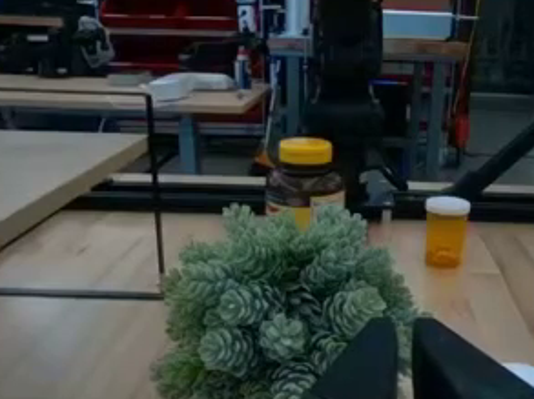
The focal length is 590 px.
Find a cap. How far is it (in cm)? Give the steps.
Location: (303, 150)
Edge pixels: (279, 151), (332, 151)
Apparent size = 332 - 279 = 53 px
True size: about 4.6 cm
Distance from the camera = focal length * true size / apparent size = 590 * 4.6 / 53 = 51.2 cm
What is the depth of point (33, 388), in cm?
39.9
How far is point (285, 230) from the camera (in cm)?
32.3
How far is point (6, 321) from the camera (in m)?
0.48
